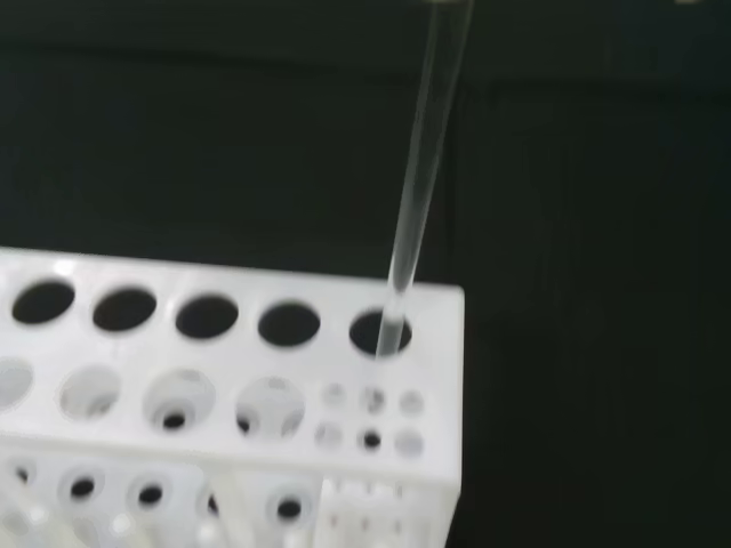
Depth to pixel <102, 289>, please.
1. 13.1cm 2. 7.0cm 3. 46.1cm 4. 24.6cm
4. 24.6cm
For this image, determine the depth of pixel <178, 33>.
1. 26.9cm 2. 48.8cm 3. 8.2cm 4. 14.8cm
2. 48.8cm
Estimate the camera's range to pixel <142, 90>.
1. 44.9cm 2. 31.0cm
1. 44.9cm
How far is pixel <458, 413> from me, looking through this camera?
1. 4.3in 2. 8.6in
2. 8.6in
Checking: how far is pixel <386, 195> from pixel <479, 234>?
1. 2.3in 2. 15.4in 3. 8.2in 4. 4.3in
1. 2.3in
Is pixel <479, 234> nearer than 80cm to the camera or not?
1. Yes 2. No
1. Yes
